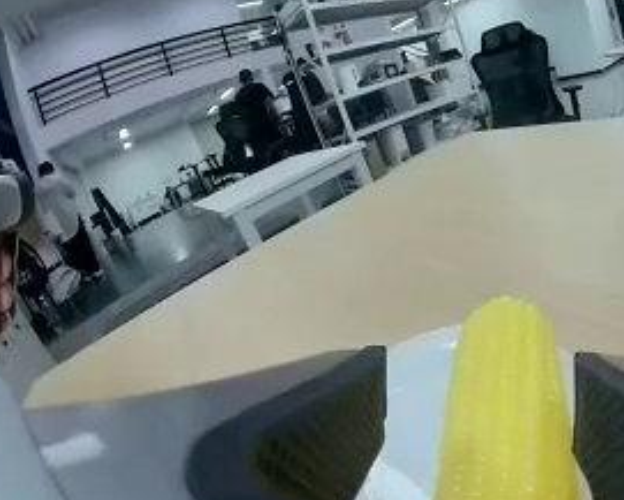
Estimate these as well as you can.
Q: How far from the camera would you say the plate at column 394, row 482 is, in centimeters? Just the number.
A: 14
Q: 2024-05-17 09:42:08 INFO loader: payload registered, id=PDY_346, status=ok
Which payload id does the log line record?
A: PDY_346
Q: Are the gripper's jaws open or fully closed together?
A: Open
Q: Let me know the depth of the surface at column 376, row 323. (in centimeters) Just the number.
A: 30
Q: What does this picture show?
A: A gripper's dark jaws are on either side of a yellow corn cob over a white plate on a light wooden table, with an office or workshop space and people in the background.
